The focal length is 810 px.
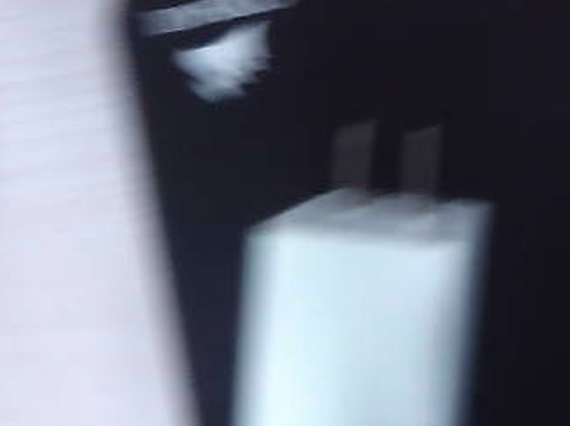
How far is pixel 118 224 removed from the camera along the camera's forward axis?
0.199 m

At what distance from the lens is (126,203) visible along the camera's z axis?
19.8cm

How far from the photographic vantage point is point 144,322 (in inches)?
7.91

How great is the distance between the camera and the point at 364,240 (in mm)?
141

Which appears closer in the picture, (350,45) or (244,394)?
(350,45)

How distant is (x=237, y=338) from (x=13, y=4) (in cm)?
9.5

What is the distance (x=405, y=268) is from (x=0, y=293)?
118 mm

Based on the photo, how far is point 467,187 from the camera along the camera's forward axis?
0.544ft

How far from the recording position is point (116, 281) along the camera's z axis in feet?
0.663

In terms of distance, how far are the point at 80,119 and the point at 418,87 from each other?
8.2cm

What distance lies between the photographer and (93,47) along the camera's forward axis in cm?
19.5

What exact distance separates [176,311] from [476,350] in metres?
0.070

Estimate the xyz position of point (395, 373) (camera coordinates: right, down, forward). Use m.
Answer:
(0.019, 0.028, 0.143)

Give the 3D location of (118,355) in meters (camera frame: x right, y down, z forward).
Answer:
(-0.040, 0.034, 0.205)

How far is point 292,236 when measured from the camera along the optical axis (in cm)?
14.4

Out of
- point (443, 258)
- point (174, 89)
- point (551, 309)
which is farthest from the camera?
point (174, 89)

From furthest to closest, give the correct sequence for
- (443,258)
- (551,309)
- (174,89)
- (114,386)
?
1. (114,386)
2. (174,89)
3. (551,309)
4. (443,258)

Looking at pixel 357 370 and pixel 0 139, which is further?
pixel 0 139

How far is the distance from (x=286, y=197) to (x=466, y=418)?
6.2 cm

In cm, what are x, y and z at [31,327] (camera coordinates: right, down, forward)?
(-6.2, 2.8, 21.2)

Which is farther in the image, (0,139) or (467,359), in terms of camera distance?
(0,139)

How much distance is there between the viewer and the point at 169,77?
18.5 cm
